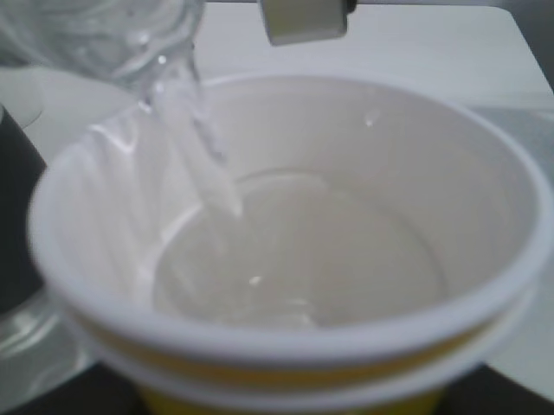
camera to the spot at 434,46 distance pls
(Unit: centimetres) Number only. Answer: 41.2
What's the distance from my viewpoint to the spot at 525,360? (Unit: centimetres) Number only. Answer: 17.3
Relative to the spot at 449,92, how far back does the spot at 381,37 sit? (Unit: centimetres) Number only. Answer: 9.4
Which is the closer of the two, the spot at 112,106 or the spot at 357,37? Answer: spot at 112,106
